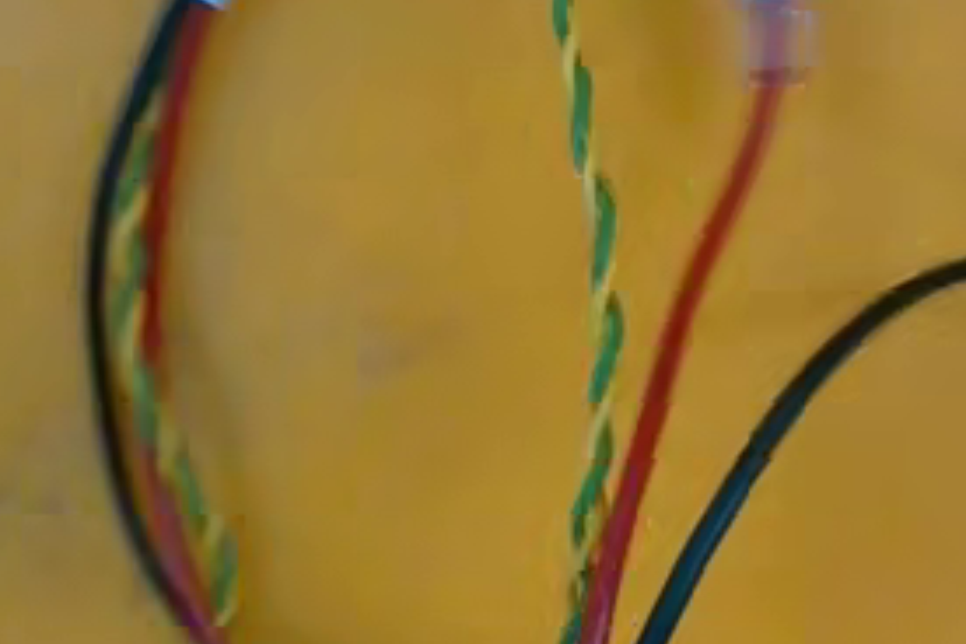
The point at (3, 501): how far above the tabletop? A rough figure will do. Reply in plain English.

It's 0 inches up.

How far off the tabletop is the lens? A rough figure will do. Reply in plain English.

It's 5 inches up.

